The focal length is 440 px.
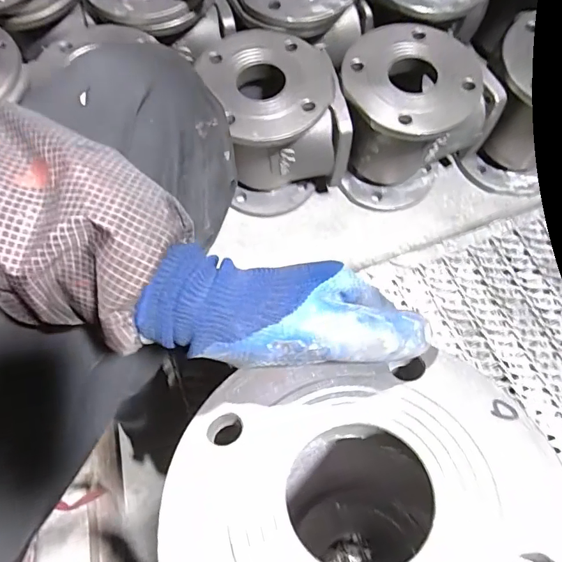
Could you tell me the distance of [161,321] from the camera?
22.1 cm

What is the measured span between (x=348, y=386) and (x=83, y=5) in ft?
2.242

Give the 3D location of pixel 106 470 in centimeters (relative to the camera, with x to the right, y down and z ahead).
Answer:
(-22.5, 24.5, 57.3)

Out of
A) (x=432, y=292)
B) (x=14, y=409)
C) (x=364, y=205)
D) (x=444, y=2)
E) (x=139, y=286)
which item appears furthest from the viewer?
(x=364, y=205)

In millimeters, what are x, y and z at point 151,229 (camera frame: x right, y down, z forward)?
(-60, -24, 205)

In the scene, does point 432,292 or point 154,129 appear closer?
point 154,129

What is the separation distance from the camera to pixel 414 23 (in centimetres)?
60.3

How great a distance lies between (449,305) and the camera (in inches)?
18.13

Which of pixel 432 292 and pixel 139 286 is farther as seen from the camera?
pixel 432 292

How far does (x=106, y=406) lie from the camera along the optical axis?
0.344 metres

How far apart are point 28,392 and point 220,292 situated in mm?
152

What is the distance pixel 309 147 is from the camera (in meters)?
0.615

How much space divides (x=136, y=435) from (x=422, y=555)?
501 mm

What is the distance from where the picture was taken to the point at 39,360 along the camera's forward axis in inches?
10.86

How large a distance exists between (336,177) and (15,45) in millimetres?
487

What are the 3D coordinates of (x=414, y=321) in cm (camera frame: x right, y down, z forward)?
(7.0, 2.1, 23.3)

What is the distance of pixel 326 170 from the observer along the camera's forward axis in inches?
26.08

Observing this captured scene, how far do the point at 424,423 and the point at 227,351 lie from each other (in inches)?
4.03

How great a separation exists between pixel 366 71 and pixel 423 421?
1.663ft

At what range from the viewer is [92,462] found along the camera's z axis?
0.562m

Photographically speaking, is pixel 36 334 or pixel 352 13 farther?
pixel 352 13

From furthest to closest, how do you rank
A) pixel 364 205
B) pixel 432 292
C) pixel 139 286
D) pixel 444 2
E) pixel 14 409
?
pixel 364 205 → pixel 444 2 → pixel 432 292 → pixel 14 409 → pixel 139 286

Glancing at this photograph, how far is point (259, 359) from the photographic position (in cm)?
22.3
